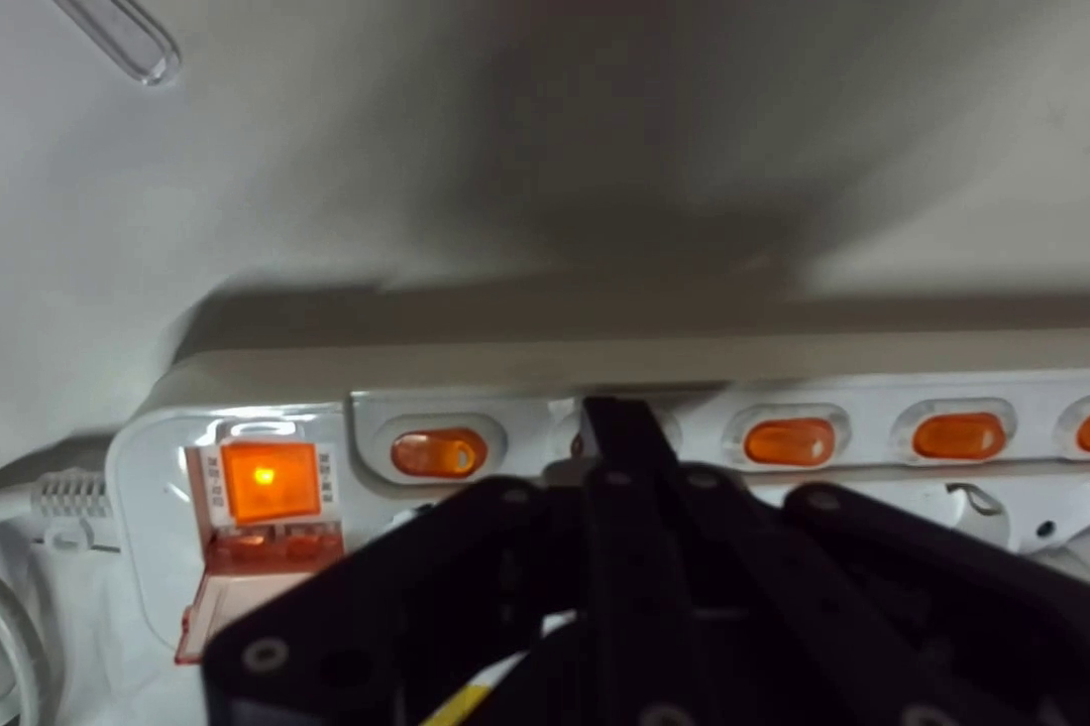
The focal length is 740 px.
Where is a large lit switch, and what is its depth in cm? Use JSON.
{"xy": [270, 482], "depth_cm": 16.6}
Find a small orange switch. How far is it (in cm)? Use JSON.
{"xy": [440, 454], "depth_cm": 16.6}
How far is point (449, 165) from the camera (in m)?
0.182
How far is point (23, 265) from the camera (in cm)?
18.2
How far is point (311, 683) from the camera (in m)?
0.084
